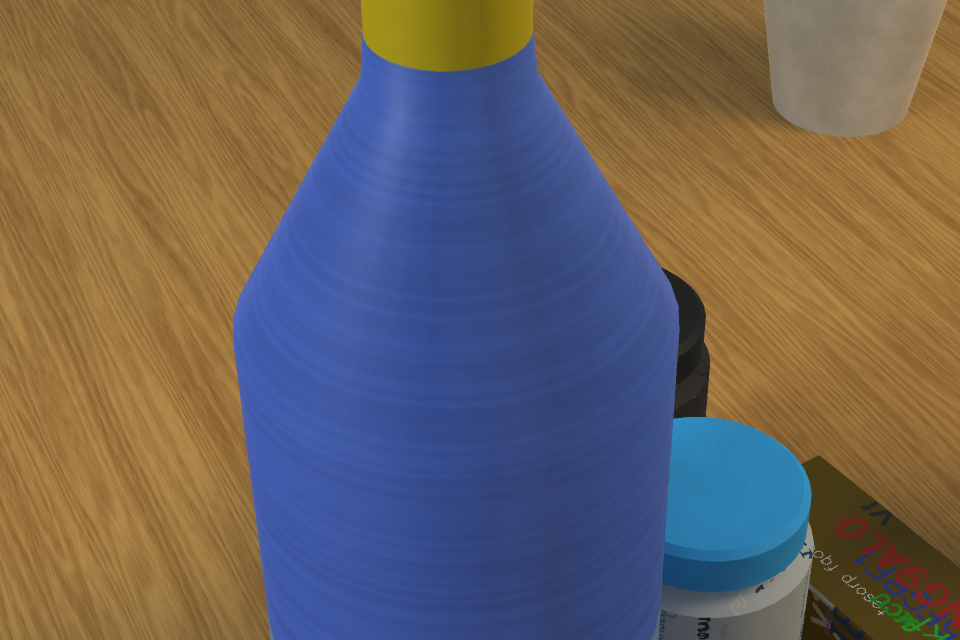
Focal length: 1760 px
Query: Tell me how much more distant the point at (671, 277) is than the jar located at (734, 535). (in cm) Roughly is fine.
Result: 11 cm
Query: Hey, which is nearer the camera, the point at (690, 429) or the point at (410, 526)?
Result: the point at (410, 526)
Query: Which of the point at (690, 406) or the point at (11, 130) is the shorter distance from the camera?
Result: the point at (690, 406)
